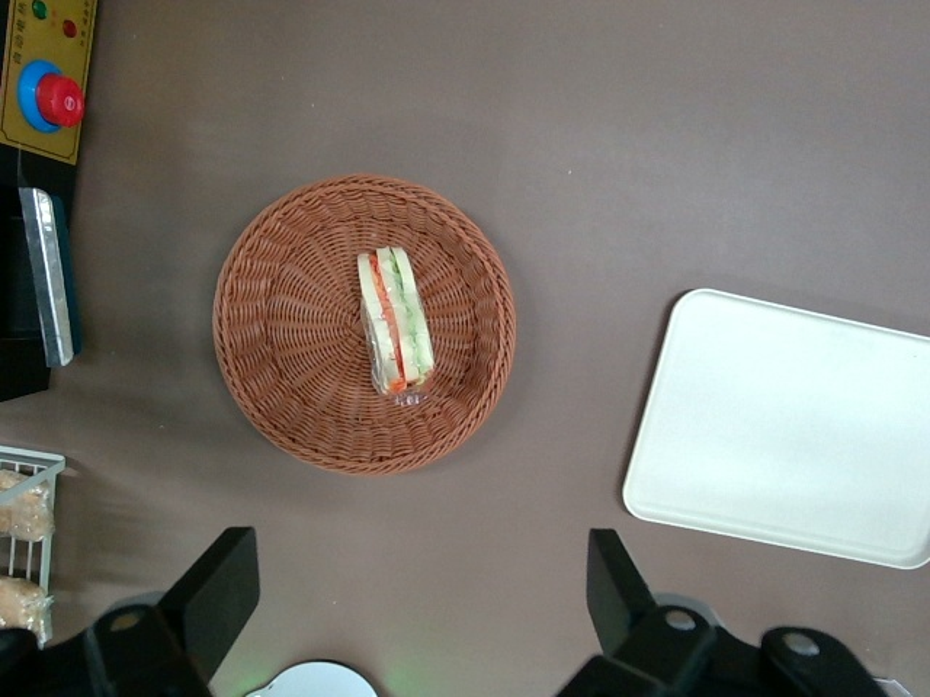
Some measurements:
Q: How wide is the weave, so I know how far to open the claw?
a. 17.1 in
b. 25.1 in
c. 11.7 in
d. 36.8 in
A: c. 11.7 in
Q: Range to the wedge?
a. 20.3 in
b. 9.3 in
A: a. 20.3 in
Q: Camera distance of the weave?
a. 62.6 in
b. 23.2 in
c. 38.1 in
d. 102.7 in
A: b. 23.2 in
